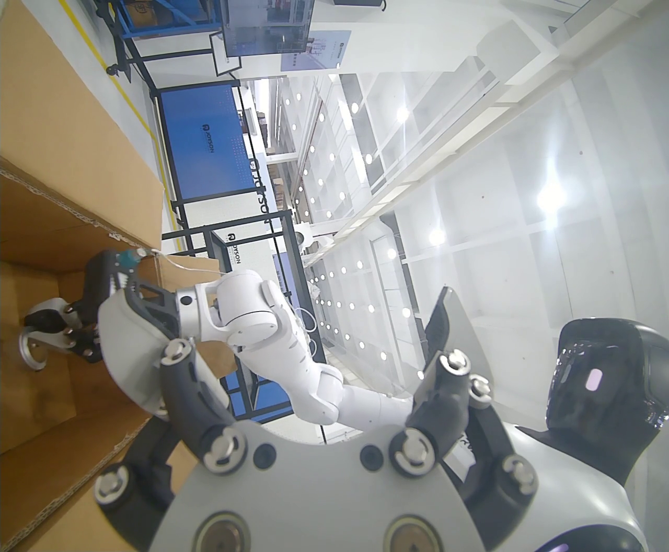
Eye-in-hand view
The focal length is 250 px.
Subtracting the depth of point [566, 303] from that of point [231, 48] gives -1.02 metres.
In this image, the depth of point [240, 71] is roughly 2.81 metres.
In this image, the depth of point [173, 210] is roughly 3.07 metres.
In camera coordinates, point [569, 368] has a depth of 0.41 metres.
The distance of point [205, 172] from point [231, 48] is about 1.37 metres.
